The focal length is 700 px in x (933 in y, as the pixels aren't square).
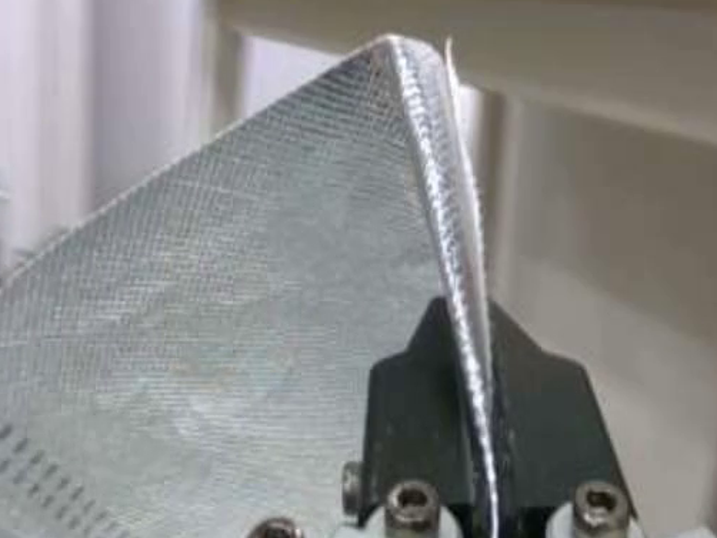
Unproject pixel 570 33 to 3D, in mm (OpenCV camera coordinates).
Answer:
(122, -101, 397)

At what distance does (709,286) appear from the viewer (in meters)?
0.924

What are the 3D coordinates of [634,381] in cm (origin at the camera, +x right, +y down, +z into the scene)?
(42.3, 13.0, 103.1)

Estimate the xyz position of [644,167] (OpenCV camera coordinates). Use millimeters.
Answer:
(425, -112, 1007)

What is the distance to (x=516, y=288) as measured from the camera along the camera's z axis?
4.095ft

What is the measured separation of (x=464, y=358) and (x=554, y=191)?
1.098m

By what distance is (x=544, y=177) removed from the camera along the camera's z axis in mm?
1179

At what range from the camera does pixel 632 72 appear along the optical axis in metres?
0.361

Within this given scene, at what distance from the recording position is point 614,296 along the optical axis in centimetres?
105.9

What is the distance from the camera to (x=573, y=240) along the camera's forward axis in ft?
3.705

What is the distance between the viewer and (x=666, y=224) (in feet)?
3.207

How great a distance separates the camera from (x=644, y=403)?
3.335ft

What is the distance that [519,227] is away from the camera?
1.240 meters
